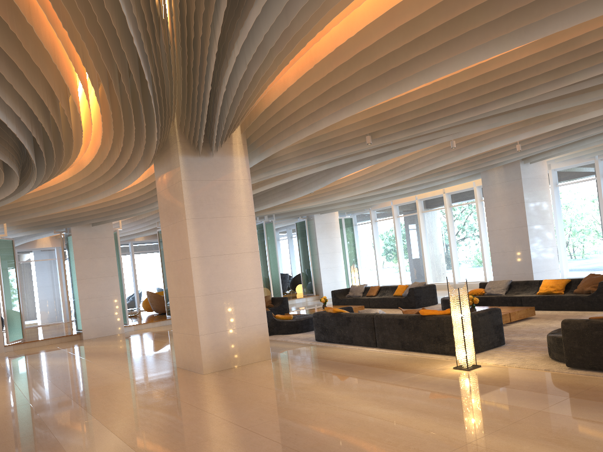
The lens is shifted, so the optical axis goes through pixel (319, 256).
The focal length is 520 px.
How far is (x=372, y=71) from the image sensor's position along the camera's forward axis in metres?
6.20

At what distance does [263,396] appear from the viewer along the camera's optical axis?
645 cm

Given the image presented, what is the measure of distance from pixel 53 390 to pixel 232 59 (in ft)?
21.0

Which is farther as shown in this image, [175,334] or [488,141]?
[488,141]

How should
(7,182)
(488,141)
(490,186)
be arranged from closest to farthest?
(7,182)
(488,141)
(490,186)

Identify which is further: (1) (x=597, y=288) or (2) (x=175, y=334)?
(1) (x=597, y=288)

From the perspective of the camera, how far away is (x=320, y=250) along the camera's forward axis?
2155cm

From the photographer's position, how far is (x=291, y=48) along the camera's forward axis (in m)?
5.52

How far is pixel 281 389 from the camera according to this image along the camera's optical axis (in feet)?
22.1

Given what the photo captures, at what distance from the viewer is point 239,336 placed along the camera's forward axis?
8726 millimetres

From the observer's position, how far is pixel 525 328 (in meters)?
9.04

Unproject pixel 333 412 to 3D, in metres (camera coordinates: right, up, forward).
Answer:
(0.15, -1.63, 5.44)

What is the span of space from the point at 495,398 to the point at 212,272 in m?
4.94

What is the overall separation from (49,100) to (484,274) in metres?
14.7

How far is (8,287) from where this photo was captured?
1570cm

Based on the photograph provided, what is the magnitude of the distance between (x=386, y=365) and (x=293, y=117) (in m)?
3.87

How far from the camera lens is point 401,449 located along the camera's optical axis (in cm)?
421

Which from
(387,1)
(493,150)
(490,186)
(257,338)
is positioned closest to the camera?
(387,1)

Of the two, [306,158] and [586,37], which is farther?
[306,158]

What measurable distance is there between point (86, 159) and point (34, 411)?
489 cm

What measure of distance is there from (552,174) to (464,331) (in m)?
10.2

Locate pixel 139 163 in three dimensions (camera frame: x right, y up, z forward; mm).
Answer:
(-3277, 1677, 9491)

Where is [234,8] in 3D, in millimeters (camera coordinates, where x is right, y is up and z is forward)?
(-715, 2070, 4364)
